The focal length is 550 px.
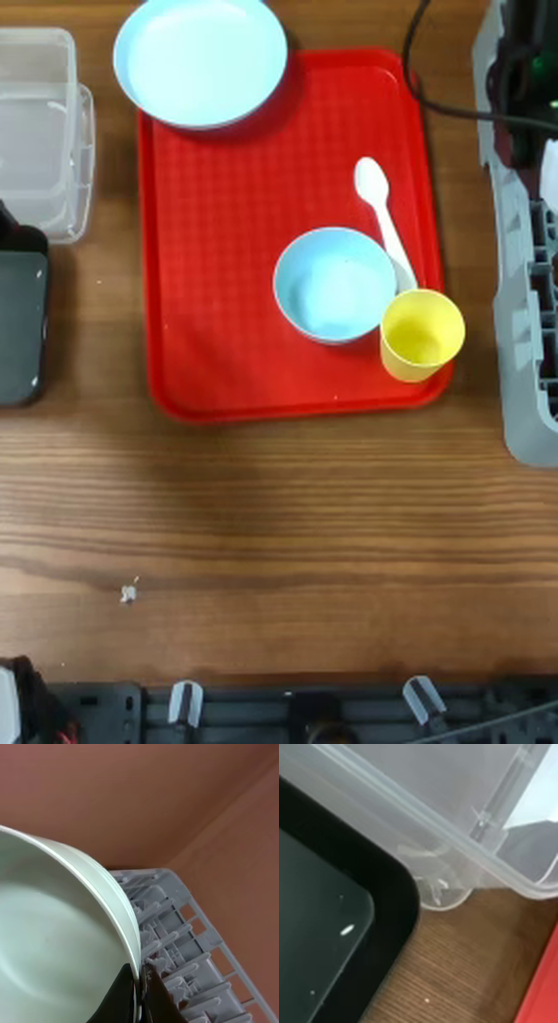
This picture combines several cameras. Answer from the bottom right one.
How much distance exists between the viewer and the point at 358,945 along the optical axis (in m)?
0.293

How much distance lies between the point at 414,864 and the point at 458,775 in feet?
0.249

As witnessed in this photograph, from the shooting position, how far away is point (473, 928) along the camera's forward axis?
0.324 metres

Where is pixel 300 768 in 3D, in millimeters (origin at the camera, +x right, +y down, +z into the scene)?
(-50, -48, 235)

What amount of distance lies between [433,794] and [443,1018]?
128 mm

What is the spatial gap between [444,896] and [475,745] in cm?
9.1

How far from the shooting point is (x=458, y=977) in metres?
0.317

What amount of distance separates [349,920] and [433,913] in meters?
0.050

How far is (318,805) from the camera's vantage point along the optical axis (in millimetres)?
256

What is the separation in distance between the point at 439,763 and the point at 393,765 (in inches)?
1.11

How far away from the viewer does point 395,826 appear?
235 mm

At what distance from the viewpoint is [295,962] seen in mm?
281

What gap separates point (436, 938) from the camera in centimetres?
31.4

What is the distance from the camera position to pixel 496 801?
330 millimetres

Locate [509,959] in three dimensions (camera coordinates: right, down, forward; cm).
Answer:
(5.4, 4.6, 33.1)

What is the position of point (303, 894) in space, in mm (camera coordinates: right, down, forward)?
(-60, 6, 286)

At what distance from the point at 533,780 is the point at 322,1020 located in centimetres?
17.1

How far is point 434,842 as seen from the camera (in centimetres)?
22.5
